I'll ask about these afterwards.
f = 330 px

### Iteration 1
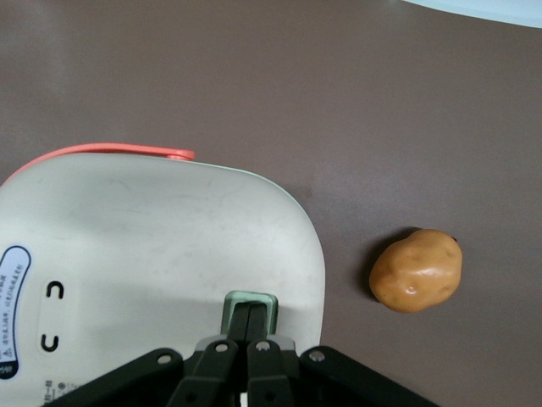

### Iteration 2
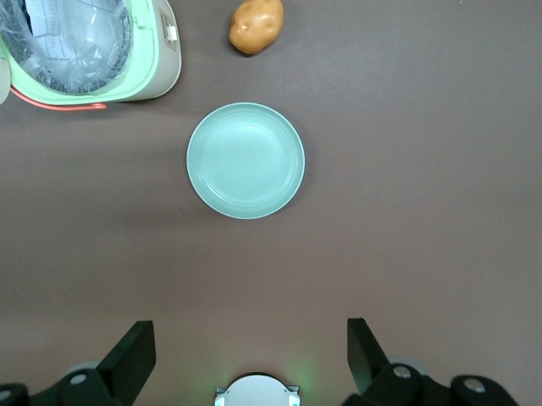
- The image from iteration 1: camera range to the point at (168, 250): 0.157 meters
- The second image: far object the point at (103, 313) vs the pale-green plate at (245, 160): the point at (103, 313)
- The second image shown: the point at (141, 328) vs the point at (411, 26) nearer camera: the point at (141, 328)
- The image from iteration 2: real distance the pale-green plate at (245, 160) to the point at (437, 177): 0.349 meters
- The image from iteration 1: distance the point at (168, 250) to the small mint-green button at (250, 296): 0.046 meters
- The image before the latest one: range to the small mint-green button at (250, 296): 0.157 meters
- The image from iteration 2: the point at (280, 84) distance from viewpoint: 0.537 meters
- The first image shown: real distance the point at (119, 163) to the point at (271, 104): 0.208 meters
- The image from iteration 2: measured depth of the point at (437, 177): 0.590 meters
